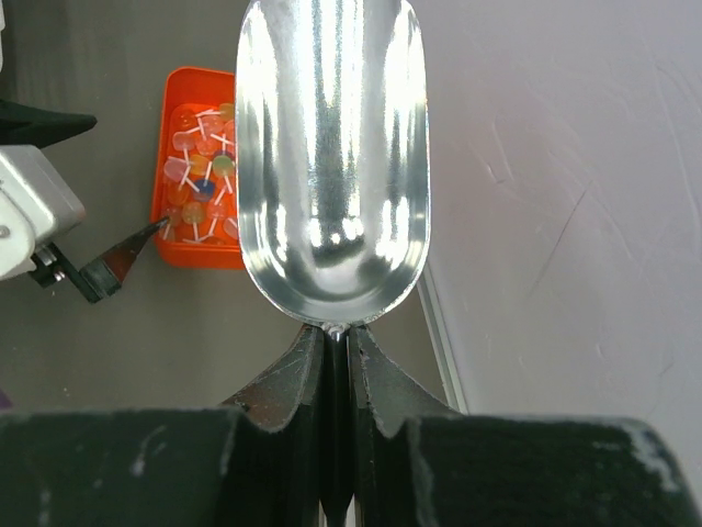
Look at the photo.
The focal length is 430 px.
How far away from the viewer does the shiny metal scoop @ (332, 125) sit? Use meters. A rough figure will do.
=> 0.12 m
find the forward offset of the orange tray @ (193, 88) from the fingertips along the gripper's axis
Use meters. A rough figure will do.
=> 0.34 m
Could you tell me how far to the left or right the orange tray is from the fingers? Use meters. A rough figure will do.
=> left: 0.16 m
Is my end effector aligned on the shiny metal scoop inside 0.035 m? True or false?
=> false
